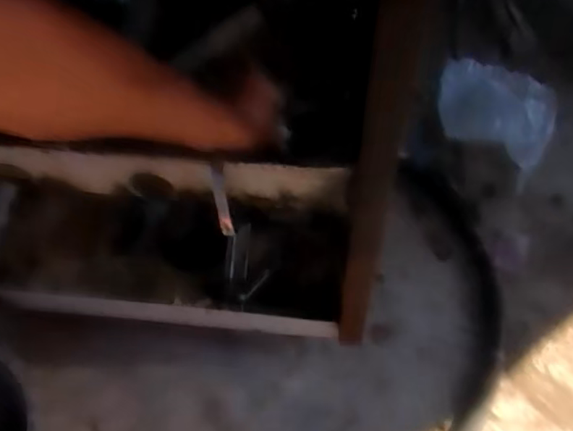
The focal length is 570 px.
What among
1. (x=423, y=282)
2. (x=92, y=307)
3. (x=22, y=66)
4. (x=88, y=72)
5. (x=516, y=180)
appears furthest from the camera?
(x=516, y=180)

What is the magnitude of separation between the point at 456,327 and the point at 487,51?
0.745 metres

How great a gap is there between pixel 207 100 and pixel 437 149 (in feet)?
2.719

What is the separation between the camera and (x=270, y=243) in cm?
96.9

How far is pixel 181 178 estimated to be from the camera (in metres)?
0.597

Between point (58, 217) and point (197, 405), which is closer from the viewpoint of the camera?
point (197, 405)

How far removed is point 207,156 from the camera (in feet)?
1.827

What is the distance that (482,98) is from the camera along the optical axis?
1252mm

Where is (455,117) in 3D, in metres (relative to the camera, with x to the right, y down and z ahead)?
(0.370, -0.213, 1.241)

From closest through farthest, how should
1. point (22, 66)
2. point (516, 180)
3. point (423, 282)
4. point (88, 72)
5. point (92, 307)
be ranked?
point (22, 66) → point (88, 72) → point (92, 307) → point (423, 282) → point (516, 180)

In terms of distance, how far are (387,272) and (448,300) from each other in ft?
0.407

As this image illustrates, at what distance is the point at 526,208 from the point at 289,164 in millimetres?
783

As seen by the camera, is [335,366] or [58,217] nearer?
[335,366]

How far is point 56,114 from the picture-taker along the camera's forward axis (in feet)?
1.182

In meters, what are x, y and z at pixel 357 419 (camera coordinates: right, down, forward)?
(0.115, 0.329, 0.896)

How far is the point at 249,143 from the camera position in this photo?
0.553m

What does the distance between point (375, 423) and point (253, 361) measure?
0.742 ft

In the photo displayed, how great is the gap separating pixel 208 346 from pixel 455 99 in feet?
2.463

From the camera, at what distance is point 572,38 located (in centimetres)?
151.7

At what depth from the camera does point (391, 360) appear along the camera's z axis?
973 mm

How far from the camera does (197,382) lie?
0.959 m

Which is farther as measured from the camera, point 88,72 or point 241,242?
point 241,242

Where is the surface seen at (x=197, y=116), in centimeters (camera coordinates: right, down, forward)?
(-7.4, -8.3, 48.9)
